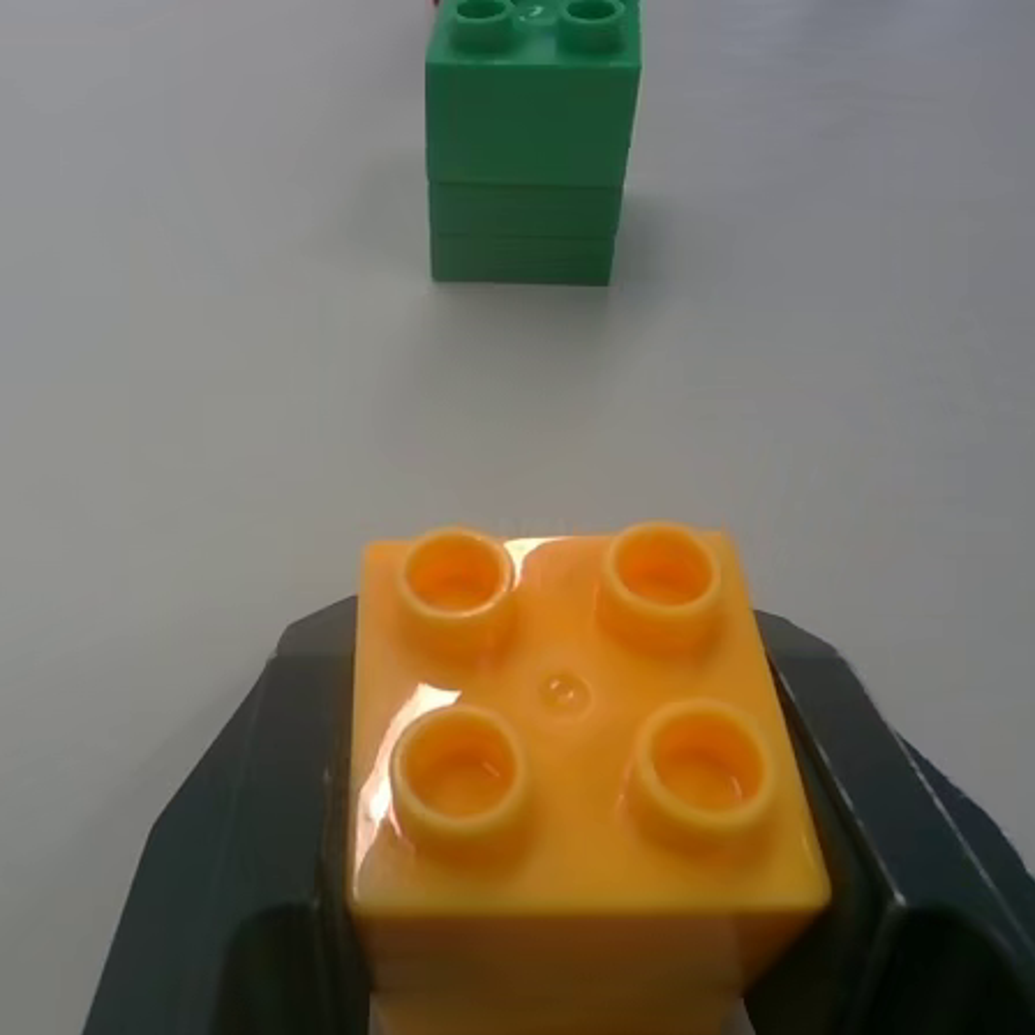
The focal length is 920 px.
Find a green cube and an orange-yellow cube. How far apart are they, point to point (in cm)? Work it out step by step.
Green cube: pixel (532, 139), depth ≈ 13.6 cm
Orange-yellow cube: pixel (576, 772), depth ≈ 6.5 cm
Gap across the image ≈ 7.9 cm
Depth gap = 13.6 - 6.5 = 7.1 cm
Straight-line distance = √(gap across the image² + depth gap²) = √(7.9² + 7.1²) = 10.6 cm
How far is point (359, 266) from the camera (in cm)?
16.1
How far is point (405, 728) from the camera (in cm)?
6.3
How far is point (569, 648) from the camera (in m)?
0.072
